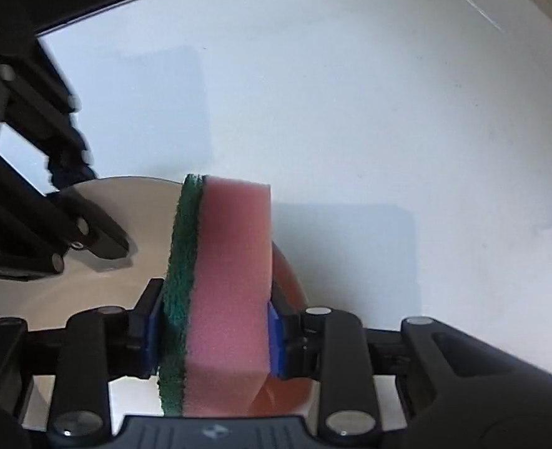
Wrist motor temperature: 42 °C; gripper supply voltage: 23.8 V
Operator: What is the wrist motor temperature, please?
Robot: 42 °C
Operator: Which one is deeper in the image, the shiny pale bowl at [78, 296] or the pink sponge at [228, 248]?
Robot: The shiny pale bowl
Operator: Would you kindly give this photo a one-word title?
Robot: Sponge
Operator: Let me know the depth of the white counter at [384, 55].
Robot: ~34.8 cm
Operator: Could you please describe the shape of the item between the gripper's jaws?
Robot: It is a rectangular block.
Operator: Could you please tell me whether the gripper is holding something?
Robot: Yes, it is.
